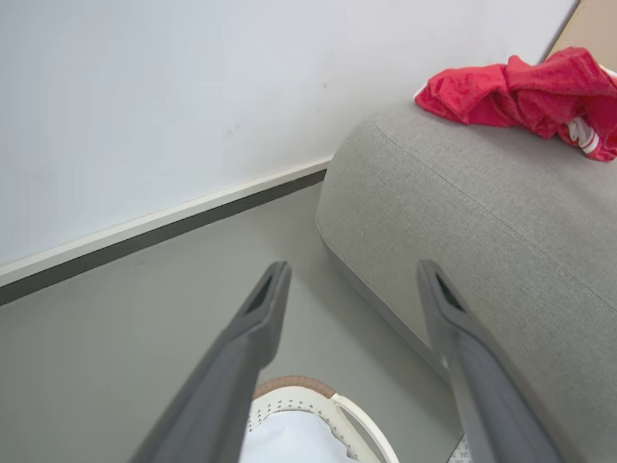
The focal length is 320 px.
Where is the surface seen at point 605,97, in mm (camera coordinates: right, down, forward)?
(337, -155, 314)

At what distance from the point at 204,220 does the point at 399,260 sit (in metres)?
0.430

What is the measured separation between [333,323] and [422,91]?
1.363ft

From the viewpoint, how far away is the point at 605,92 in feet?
0.989

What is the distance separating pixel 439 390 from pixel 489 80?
19.08 inches

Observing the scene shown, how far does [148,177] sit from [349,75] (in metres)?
0.446

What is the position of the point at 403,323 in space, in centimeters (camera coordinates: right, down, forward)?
(15.0, 14.5, 47.5)

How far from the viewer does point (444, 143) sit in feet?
1.299

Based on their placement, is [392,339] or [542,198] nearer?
[542,198]

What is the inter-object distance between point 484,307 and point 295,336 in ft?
1.050

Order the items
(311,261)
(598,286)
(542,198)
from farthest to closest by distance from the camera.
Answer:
(311,261), (542,198), (598,286)

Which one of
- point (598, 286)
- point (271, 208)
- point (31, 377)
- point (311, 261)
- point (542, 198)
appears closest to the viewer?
point (598, 286)

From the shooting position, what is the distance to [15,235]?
1.566 ft

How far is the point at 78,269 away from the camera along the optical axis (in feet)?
1.873

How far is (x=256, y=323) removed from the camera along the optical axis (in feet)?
0.267

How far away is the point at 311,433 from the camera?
0.385 metres

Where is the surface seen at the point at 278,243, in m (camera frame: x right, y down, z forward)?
(-0.062, 0.026, 0.692)

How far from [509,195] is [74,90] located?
0.542 m

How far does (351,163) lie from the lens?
461 mm

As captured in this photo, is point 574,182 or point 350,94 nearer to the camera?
point 574,182

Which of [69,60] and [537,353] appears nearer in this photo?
[537,353]

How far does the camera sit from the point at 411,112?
1.457ft

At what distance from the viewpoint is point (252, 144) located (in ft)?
2.106
